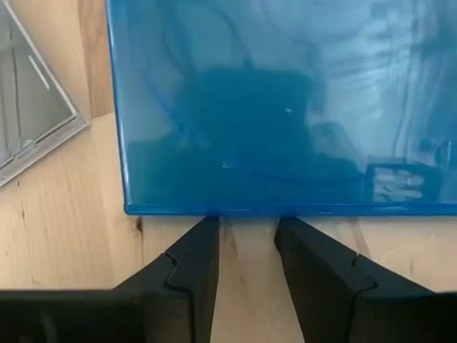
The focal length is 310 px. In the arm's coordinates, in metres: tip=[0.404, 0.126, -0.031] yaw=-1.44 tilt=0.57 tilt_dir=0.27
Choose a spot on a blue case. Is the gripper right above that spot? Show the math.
Blue case: pixel (307, 108)
Going straight down, the gripper lands at: (251, 226)
Gap right in the picture ~ 0.021 m
Gap up in the picture ~ 0.044 m
Picture right, in the arm's axes = (cos(yaw), sin(yaw)) = (cos(-1.44), sin(-1.44)) = (0.130, -0.991)
Picture up, in the arm's axes = (-sin(yaw), cos(yaw)) = (0.991, 0.130)
Move = gap right * picture right + gap up * picture up = 0.021 * (0.130, -0.991) + 0.044 * (0.991, 0.130) = (0.046, -0.015) m
Target = tip + move = (0.404, 0.126) + (0.046, -0.015) = (0.450, 0.111) m
Length of the move = sqrt(0.046**2 + (-0.015)**2) = 0.048 m
Lined up (within 0.02 m)? 0.048 >= 0.02, so no
